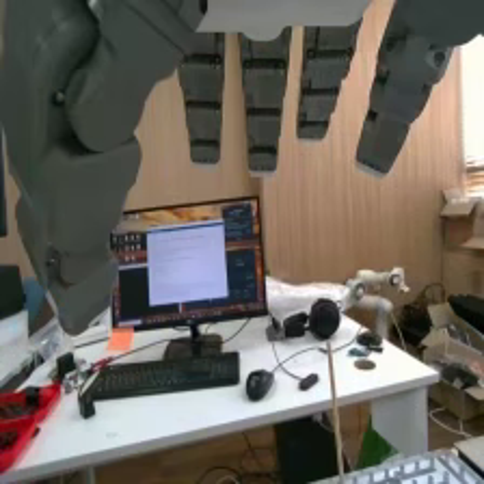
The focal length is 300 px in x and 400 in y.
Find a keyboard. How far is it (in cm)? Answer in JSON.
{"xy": [128, 381], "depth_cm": 86.3}
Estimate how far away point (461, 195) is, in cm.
299.1
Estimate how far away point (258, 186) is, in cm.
286.5
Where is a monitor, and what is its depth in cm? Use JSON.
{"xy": [191, 266], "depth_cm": 104.4}
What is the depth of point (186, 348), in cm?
103.6
